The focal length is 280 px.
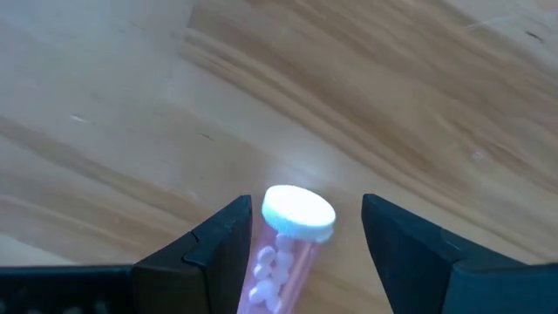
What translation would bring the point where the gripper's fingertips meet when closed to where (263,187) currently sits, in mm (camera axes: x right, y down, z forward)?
(-19, -6, 9)

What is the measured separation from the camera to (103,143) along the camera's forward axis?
0.368 ft

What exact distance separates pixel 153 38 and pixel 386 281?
11.4 centimetres

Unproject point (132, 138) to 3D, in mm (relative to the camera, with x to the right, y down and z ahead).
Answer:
(-60, -8, 112)

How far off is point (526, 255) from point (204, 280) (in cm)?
14.6

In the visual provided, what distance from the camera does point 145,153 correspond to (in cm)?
11.3

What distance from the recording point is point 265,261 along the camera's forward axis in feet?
0.40

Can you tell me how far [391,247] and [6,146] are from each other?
15.0 centimetres

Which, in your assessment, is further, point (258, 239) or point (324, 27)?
point (258, 239)

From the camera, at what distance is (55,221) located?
0.12 meters

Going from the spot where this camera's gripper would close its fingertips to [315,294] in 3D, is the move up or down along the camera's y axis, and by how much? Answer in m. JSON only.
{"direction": "down", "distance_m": 0.046}

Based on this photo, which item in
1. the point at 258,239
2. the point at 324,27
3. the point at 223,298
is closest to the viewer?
the point at 223,298

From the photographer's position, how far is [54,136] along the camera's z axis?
0.11 meters

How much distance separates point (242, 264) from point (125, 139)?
0.07 metres

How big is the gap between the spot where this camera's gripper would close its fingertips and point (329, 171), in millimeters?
16

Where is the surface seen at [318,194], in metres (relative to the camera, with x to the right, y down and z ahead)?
(0.014, 0.015, 0.119)

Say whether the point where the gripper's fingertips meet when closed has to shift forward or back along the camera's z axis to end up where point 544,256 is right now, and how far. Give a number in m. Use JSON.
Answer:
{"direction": "forward", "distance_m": 0.019}

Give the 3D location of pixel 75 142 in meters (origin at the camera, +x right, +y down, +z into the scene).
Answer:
(-0.084, -0.006, 0.112)

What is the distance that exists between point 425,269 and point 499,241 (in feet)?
0.28

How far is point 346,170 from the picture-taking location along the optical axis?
0.12m

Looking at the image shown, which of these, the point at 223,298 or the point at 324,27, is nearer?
the point at 223,298

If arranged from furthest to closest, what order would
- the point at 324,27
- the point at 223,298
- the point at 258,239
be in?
the point at 258,239 → the point at 324,27 → the point at 223,298

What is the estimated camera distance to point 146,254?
128 mm

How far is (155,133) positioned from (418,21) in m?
0.11

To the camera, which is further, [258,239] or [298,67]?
[258,239]

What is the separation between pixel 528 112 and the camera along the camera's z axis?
0.11 meters

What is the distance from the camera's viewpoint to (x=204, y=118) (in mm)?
109
